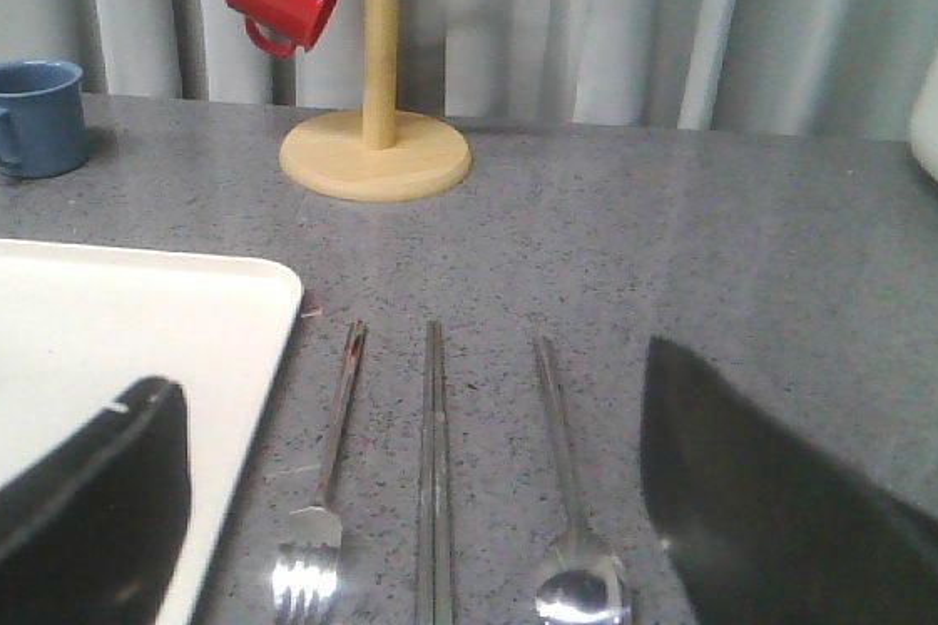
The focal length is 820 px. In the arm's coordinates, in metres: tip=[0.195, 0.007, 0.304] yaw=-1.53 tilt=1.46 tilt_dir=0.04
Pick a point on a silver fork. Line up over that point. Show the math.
Silver fork: at (306, 558)
Spot straight below the gripper: below the picture
Error right in the picture ≈ -0.046 m
Error up in the picture ≈ 0.133 m
Picture right, in the arm's axes = (cos(yaw), sin(yaw)) = (cos(-1.53), sin(-1.53)) = (0.041, -0.999)
Picture up, in the arm's axes = (-sin(yaw), cos(yaw)) = (0.999, 0.041)
Move = error right × picture right + error up × picture up = -0.046 × (0.041, -0.999) + 0.133 × (0.999, 0.041) = (0.131, 0.051) m
New position = tip + move = (0.195, 0.007) + (0.131, 0.051) = (0.326, 0.058) m
Length of the move = √(0.131² + 0.051²) = 0.141 m
Lined up already (within 0.02 m)? 0.141 ≥ 0.02, so no
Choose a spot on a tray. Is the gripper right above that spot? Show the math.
Tray: at (25, 333)
Spot straight below the gripper: below the picture
Error right in the picture ≈ -0.207 m
Error up in the picture ≈ 0.268 m
Picture right, in the arm's axes = (cos(yaw), sin(yaw)) = (cos(-1.53), sin(-1.53)) = (0.041, -0.999)
Picture up, in the arm's axes = (-sin(yaw), cos(yaw)) = (0.999, 0.041)
Move = error right × picture right + error up × picture up = -0.207 × (0.041, -0.999) + 0.268 × (0.999, 0.041) = (0.259, 0.218) m
New position = tip + move = (0.195, 0.007) + (0.259, 0.218) = (0.454, 0.225) m
Length of the move = √(0.259² + 0.218²) = 0.339 m
Lined up (within 0.02 m)? 0.339 ≥ 0.02, so no
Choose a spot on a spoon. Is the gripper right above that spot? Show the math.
Spoon: at (582, 590)
Spot straight below the gripper: below the picture
Error right in the picture ≈ 0.059 m
Error up in the picture ≈ 0.125 m
Picture right, in the arm's axes = (cos(yaw), sin(yaw)) = (cos(-1.53), sin(-1.53)) = (0.041, -0.999)
Picture up, in the arm's axes = (-sin(yaw), cos(yaw)) = (0.999, 0.041)
Move = error right × picture right + error up × picture up = 0.059 × (0.041, -0.999) + 0.125 × (0.999, 0.041) = (0.127, -0.054) m
New position = tip + move = (0.195, 0.007) + (0.127, -0.054) = (0.322, -0.047) m
Length of the move = √(0.127² + (-0.054)²) = 0.138 m
Lined up (within 0.02 m)? 0.138 ≥ 0.02, so no
